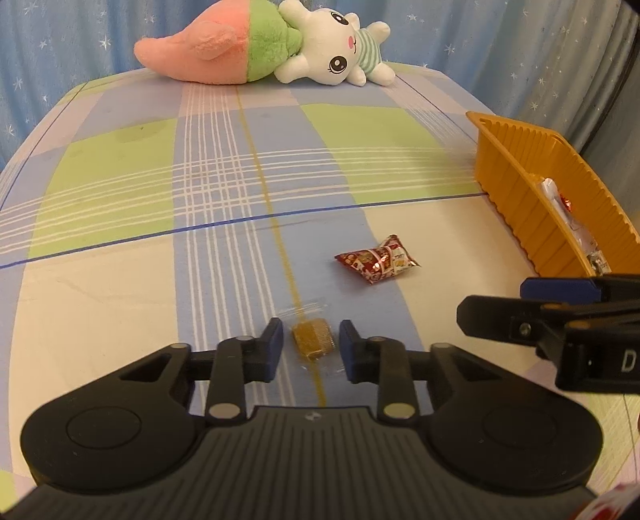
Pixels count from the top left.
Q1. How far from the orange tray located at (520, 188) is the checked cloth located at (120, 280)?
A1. Estimated: 33 centimetres.

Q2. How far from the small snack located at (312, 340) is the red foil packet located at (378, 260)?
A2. Estimated: 7 centimetres.

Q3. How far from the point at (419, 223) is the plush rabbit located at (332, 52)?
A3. Estimated: 27 centimetres.

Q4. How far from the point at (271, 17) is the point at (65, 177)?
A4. Estimated: 31 centimetres.

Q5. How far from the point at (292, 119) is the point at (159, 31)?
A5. Estimated: 41 centimetres.

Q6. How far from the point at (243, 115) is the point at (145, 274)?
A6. Estimated: 21 centimetres.

